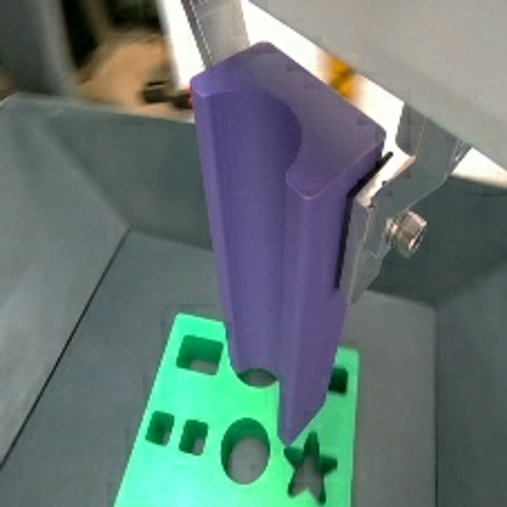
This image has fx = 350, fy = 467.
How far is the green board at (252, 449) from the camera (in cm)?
37.3
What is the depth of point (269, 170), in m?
0.146
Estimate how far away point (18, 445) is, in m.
0.422
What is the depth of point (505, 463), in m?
0.340
